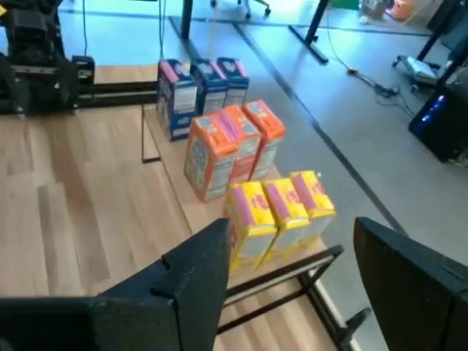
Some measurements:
(1) Determine the length of the blue box at pixel (x=176, y=97). Use a full sentence.
Solution: Physically, the blue box at pixel (x=176, y=97) is about 13 centimetres in length.
(2) Is the yellow cereal box at pixel (x=253, y=229) nearer the camera than the blue box at pixel (x=176, y=97), or is it the reverse? Use a full sentence.
Solution: In this photo, of the yellow cereal box at pixel (x=253, y=229) and the blue box at pixel (x=176, y=97), the one closer to the camera is the yellow cereal box.
(3) If you stretched a string from the yellow cereal box at pixel (x=253, y=229) straight to the orange box at pixel (x=235, y=123), how long would it be? Use a full sentence.
Solution: The yellow cereal box at pixel (x=253, y=229) and the orange box at pixel (x=235, y=123) sit about 18 centimetres from each other.
